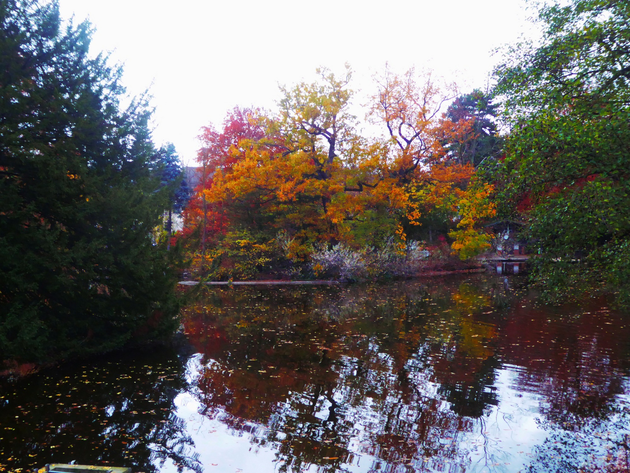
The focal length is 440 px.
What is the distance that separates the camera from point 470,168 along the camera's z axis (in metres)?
25.0

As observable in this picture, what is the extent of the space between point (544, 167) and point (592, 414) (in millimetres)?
3397

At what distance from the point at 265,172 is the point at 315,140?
3.14m

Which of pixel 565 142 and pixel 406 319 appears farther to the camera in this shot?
pixel 406 319

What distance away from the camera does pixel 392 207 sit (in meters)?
24.4

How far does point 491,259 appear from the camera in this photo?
36000 mm

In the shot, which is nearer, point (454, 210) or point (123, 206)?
point (123, 206)

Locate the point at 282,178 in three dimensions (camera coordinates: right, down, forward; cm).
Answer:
(-167, -298, 2281)

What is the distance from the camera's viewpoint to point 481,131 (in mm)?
38531

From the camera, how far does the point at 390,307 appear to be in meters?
15.1

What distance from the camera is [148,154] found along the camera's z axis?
30.3ft

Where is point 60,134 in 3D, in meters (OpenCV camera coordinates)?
(-4.60, -1.84, 8.02)

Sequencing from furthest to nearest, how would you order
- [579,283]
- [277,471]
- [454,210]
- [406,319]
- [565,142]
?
[454,210] → [406,319] → [579,283] → [565,142] → [277,471]

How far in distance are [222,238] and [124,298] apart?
53.6 ft

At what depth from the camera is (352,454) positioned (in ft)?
15.9

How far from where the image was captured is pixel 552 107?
643 cm

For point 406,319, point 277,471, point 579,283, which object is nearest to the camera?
point 277,471

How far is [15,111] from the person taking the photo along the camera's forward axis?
283 inches

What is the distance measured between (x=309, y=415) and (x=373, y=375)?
198 cm

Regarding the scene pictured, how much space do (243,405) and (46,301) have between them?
4.09m

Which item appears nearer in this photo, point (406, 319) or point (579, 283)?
point (579, 283)

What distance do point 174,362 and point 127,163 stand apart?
13.5ft

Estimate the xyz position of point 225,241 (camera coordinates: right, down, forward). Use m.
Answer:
(-4.59, 0.28, 22.89)
